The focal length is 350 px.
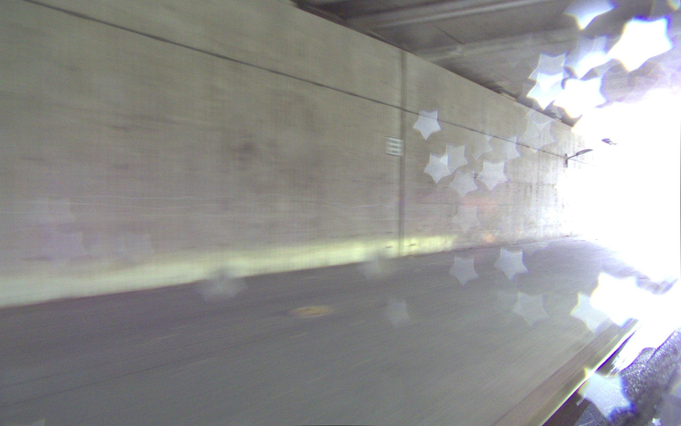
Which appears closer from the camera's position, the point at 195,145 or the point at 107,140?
the point at 107,140

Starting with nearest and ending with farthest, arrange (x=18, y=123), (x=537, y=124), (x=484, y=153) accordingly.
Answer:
(x=18, y=123), (x=484, y=153), (x=537, y=124)

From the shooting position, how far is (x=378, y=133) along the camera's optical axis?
855 centimetres

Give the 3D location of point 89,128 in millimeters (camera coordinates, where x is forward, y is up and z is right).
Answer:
(4792, 1053, -3360)

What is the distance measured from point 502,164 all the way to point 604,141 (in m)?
14.1

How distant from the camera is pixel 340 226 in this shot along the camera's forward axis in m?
7.80

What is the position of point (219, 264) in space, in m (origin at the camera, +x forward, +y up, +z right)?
(6.05, -0.91, -2.00)

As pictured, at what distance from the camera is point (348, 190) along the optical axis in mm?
7951

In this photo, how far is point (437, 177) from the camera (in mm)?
10253

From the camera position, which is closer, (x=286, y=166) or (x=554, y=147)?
(x=286, y=166)

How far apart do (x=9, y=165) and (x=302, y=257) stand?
4.62m

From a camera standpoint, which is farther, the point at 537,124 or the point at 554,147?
the point at 554,147

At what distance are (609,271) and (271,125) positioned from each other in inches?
311

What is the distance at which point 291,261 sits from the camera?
6.98 meters

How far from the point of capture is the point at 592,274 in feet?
24.4

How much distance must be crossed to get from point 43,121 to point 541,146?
655 inches

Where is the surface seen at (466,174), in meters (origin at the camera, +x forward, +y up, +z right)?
(11.28, 1.05, 4.20)

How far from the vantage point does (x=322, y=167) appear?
24.4 feet

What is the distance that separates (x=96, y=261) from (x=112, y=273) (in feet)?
0.85

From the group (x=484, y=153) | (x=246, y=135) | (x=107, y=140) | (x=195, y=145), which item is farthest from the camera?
(x=484, y=153)

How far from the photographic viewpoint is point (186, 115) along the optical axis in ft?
18.5

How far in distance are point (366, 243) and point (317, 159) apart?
2321 millimetres

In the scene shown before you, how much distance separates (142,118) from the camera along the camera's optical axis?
5236 millimetres
